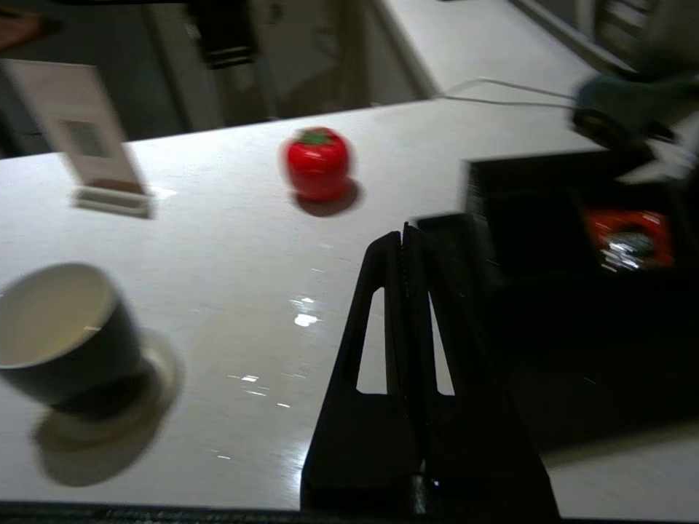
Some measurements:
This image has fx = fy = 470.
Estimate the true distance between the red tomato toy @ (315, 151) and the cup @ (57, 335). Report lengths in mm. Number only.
279
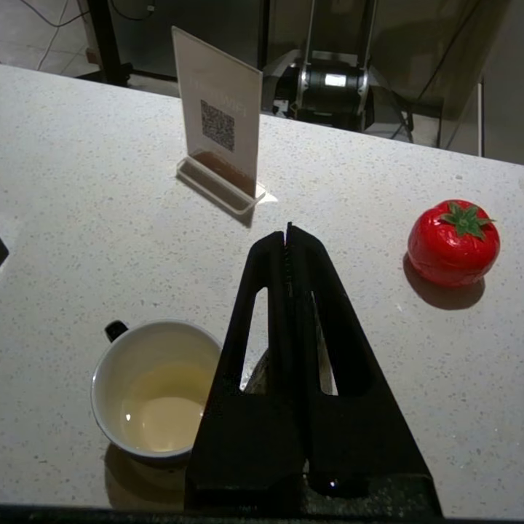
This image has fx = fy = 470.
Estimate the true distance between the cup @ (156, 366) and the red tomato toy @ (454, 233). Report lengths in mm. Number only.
275
